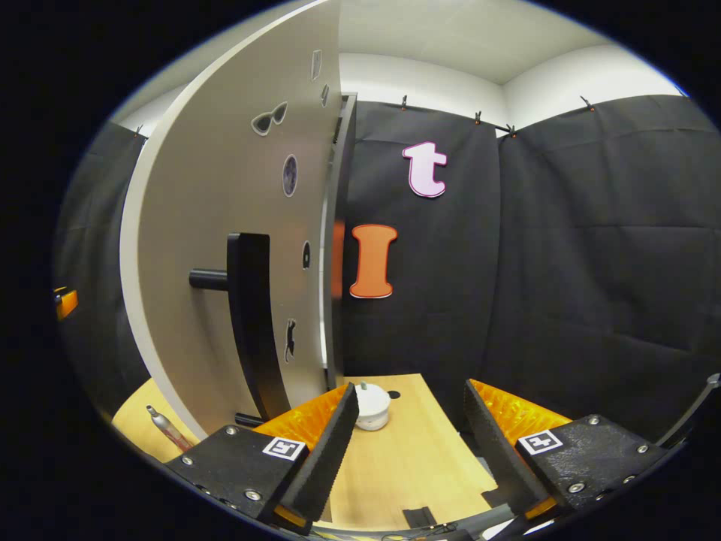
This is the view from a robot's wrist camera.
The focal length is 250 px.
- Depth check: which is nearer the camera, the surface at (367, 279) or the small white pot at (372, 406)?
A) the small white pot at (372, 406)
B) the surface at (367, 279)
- A
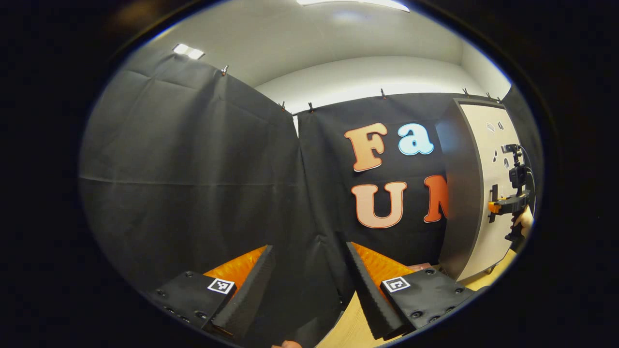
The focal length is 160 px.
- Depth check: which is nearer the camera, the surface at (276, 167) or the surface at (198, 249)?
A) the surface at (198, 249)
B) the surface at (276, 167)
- A
